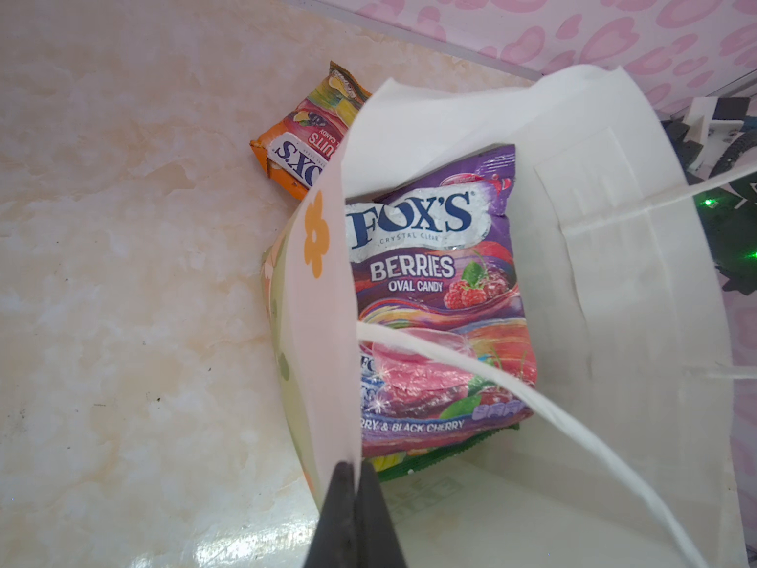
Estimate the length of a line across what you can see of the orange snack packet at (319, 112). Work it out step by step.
Real size ≈ 13.9 cm
Opposite edges: (270, 178), (349, 73)
Size in pixels = √((349 − 270)² + (178 − 73)²) = 131 px
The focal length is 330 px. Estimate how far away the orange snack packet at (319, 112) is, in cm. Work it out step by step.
Distance from the camera = focal length × real size ÷ size in pixels = 330 × 13.9 ÷ 131 = 35.0 cm
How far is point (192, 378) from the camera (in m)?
0.297
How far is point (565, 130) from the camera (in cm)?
17.2
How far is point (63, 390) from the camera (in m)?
0.266
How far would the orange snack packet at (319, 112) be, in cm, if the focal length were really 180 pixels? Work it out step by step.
Distance from the camera = focal length × real size ÷ size in pixels = 180 × 13.9 ÷ 131 = 19.1 cm
